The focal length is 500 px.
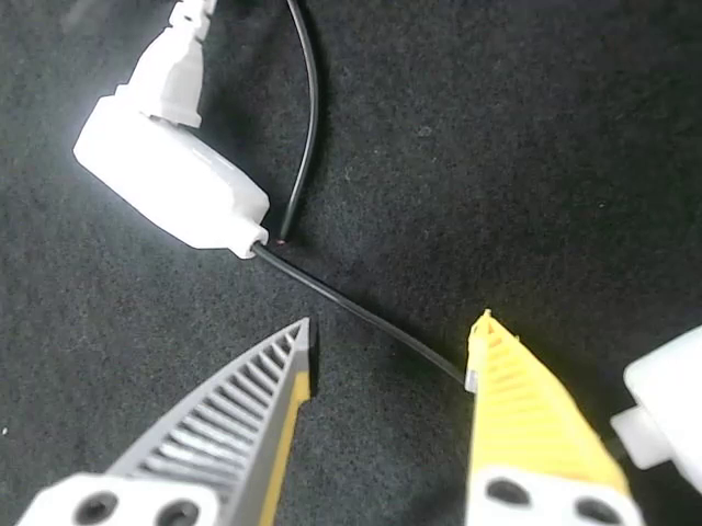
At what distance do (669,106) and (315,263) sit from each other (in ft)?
0.318

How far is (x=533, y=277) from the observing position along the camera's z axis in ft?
0.414

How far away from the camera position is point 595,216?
123mm

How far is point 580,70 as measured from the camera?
0.411ft

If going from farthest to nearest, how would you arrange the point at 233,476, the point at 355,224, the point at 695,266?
the point at 355,224 → the point at 695,266 → the point at 233,476

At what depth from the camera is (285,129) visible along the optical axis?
15.1 cm

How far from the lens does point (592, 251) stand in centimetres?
12.2

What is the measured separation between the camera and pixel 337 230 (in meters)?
0.143

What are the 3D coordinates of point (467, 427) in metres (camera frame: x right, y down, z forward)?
(0.033, 0.044, 0.129)

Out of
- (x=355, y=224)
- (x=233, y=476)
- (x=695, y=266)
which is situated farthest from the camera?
(x=355, y=224)

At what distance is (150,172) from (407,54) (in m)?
0.077

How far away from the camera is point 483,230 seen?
0.428ft

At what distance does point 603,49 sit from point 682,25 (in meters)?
0.018

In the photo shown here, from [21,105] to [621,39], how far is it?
19.8 cm

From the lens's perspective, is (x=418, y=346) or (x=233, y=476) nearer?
(x=233, y=476)

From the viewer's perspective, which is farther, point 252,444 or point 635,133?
point 635,133

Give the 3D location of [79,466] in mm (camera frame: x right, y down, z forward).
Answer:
(-87, 71, 168)

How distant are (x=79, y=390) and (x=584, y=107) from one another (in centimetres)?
17.6

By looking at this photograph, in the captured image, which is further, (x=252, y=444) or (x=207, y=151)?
(x=207, y=151)

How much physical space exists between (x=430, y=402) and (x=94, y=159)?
0.367 feet

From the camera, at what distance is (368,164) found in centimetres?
14.1

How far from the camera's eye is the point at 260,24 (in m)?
0.155

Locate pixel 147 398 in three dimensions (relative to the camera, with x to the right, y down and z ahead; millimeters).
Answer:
(-62, 45, 161)
